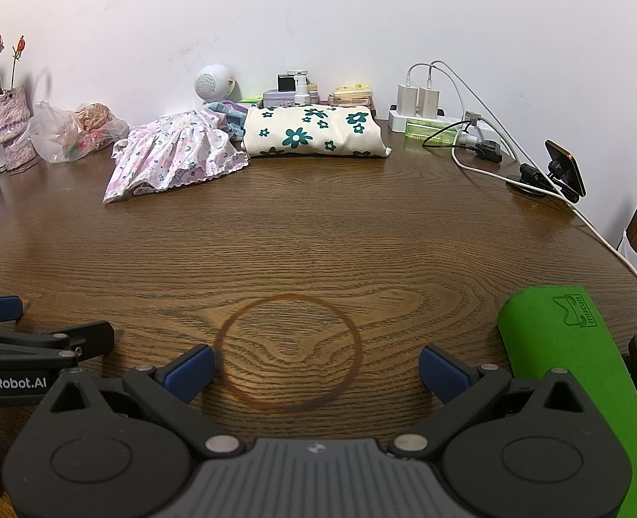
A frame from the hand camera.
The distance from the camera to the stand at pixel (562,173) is 329 mm.
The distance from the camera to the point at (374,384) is 146 mm.
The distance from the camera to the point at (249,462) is 47 mm.
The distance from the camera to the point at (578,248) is 249 mm.
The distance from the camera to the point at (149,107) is 632 mm.
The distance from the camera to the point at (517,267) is 222 mm.
